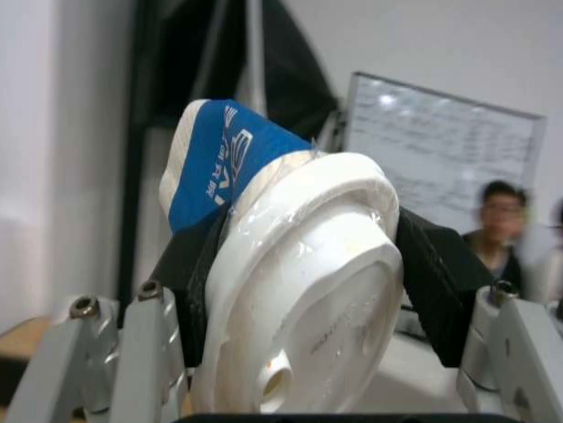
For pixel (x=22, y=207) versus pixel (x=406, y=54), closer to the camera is pixel (x=22, y=207).
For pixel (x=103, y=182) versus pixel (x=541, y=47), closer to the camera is pixel (x=103, y=182).
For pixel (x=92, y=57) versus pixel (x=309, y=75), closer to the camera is pixel (x=92, y=57).
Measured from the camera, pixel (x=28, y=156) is 57.3 cm away.
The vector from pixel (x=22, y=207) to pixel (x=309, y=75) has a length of 92.0 cm.
